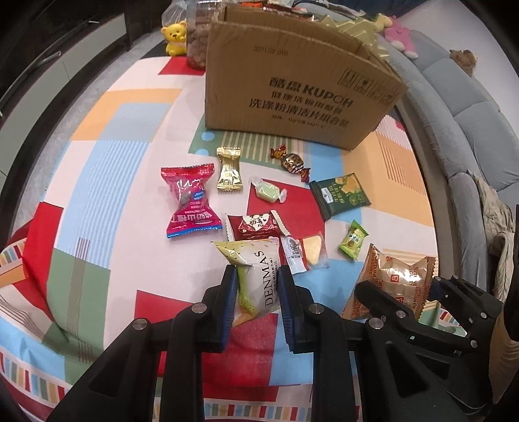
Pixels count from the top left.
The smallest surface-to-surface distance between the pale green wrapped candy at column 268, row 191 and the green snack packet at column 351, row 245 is 3.4 inches.
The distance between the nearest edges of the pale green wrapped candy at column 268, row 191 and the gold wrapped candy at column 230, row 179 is 0.5 inches.
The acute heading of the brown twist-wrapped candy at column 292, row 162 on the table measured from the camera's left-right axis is 39 degrees.
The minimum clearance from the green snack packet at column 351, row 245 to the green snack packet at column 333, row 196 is 0.6 inches.
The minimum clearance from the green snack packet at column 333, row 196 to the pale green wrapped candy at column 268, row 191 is 1.4 inches.
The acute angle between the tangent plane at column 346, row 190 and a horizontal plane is 2 degrees.
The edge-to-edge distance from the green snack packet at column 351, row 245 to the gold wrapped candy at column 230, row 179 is 5.3 inches.
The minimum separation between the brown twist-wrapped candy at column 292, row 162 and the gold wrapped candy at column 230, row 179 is 1.5 inches.
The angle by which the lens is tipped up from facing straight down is 24 degrees.
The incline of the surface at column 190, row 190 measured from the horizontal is 9 degrees.
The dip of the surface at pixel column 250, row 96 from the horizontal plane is 87 degrees.
